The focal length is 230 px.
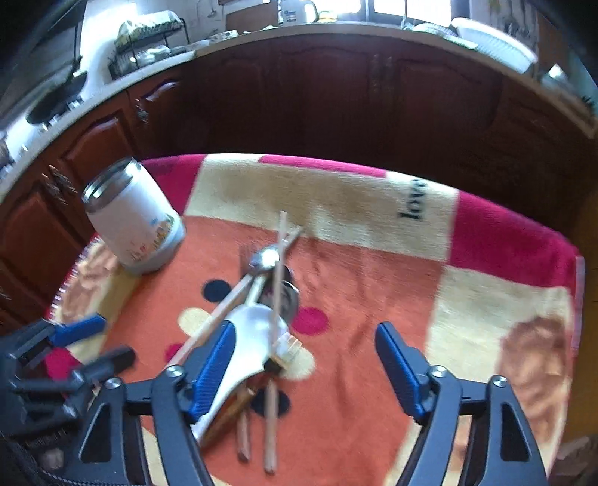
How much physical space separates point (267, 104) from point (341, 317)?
97.5 centimetres

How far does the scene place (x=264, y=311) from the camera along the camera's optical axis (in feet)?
0.633

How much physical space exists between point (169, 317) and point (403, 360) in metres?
0.233

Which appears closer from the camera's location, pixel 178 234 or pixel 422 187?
pixel 422 187

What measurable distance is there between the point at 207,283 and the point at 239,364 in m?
0.105

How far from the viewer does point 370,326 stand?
0.198 m

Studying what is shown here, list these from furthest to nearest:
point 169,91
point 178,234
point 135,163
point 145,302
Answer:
point 169,91
point 178,234
point 145,302
point 135,163

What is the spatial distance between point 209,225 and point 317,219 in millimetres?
140

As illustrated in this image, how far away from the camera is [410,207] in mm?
224

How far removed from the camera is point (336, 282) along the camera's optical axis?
226 millimetres

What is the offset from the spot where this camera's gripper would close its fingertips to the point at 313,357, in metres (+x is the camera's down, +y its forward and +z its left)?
(0.043, 0.059, -0.010)

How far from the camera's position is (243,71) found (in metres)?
0.693

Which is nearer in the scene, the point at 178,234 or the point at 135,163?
the point at 135,163

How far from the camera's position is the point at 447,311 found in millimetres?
194

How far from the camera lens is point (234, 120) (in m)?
0.930

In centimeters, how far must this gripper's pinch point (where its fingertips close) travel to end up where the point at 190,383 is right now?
7.4

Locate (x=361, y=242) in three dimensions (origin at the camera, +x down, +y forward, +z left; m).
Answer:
(-0.025, 0.237, -0.063)

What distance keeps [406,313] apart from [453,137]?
809 millimetres

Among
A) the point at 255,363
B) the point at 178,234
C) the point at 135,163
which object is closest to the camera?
the point at 255,363

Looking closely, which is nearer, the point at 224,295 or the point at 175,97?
the point at 224,295

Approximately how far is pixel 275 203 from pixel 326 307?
0.450 feet

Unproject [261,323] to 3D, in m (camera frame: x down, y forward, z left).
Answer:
(0.049, 0.192, 0.034)

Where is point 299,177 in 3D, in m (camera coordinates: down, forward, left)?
(-0.104, 0.259, 0.002)

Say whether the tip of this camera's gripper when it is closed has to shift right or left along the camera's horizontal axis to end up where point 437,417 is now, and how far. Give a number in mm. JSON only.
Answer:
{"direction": "right", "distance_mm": 39}

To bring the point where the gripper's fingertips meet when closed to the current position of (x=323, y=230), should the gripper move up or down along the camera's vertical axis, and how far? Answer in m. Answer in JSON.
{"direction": "up", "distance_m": 0.075}

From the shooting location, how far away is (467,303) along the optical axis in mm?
192

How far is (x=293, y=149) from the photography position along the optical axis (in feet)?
3.209
